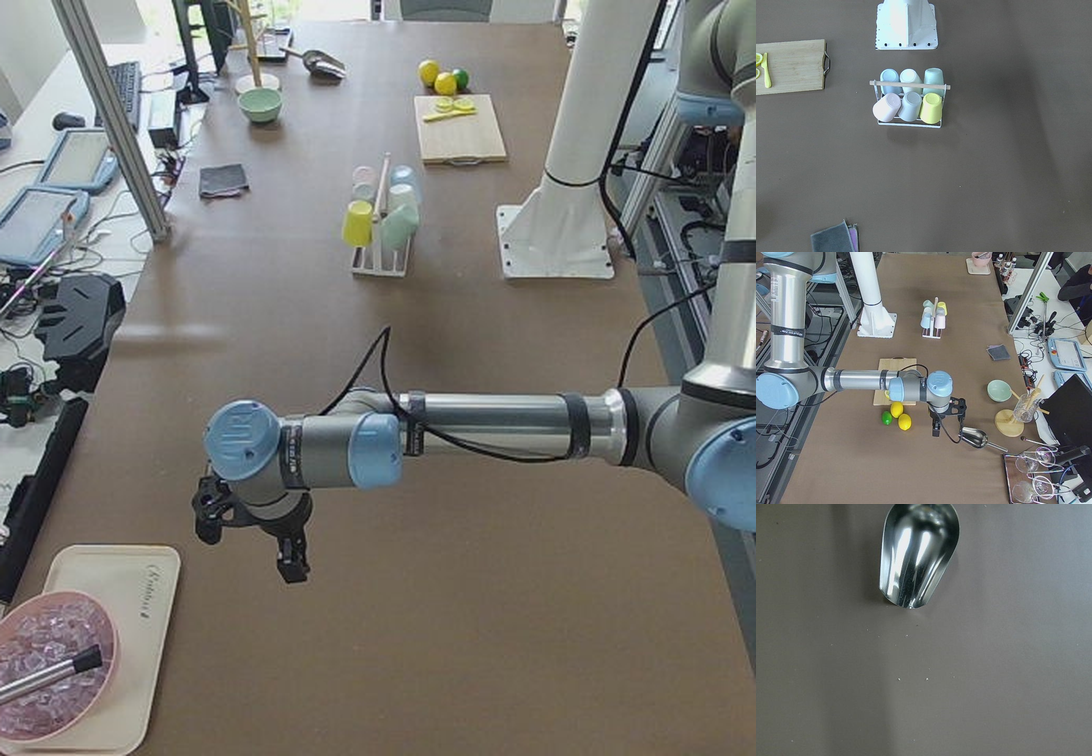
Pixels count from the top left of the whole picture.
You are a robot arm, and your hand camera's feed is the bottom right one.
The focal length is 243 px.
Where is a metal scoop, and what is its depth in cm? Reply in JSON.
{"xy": [916, 553], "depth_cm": 32.6}
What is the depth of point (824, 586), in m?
0.345
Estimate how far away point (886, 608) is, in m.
0.345
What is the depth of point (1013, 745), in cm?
34.3
